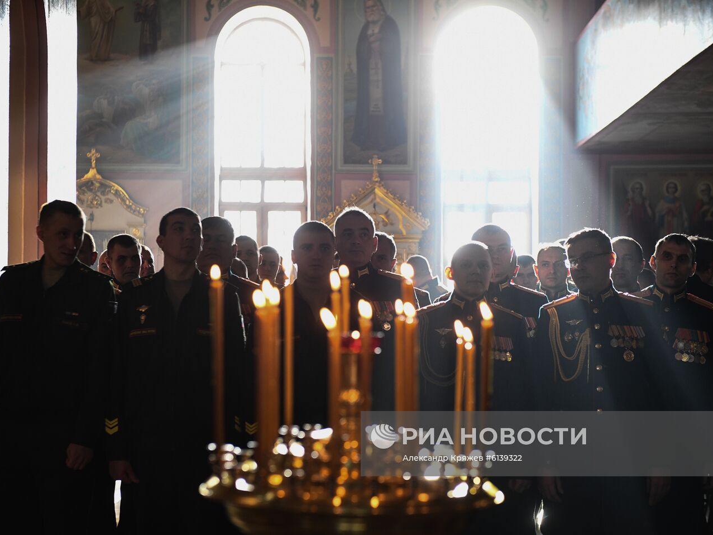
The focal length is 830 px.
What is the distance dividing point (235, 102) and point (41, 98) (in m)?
10.6

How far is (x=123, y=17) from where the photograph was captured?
15.7 m

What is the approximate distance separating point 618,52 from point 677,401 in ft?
29.5

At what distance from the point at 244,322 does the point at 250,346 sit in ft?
2.04

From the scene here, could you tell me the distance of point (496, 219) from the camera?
1636 cm

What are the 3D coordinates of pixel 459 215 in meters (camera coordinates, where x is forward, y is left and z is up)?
(16.13, -2.02, 1.01)

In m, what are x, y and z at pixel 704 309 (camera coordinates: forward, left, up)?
(4.20, -1.77, -0.21)

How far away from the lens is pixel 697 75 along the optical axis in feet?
30.4

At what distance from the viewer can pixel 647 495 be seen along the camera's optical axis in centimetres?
372

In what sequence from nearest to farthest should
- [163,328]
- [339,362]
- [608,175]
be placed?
[339,362] → [163,328] → [608,175]

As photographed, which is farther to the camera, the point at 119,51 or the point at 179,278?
the point at 119,51

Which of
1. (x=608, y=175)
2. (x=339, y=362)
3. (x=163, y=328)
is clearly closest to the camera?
(x=339, y=362)

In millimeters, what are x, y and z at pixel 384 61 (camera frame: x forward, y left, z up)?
(15591, -526, 3889)

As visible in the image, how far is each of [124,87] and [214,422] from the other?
13.3m

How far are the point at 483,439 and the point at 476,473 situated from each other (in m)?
2.41

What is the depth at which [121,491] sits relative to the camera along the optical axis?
436cm

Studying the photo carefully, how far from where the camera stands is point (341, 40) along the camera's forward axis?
15681mm

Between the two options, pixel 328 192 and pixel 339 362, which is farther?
pixel 328 192

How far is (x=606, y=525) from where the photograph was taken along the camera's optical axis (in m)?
3.79

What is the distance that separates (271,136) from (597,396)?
1359cm

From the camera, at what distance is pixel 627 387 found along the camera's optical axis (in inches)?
152

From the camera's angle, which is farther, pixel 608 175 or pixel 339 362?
pixel 608 175

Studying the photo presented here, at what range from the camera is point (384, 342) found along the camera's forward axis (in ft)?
13.3
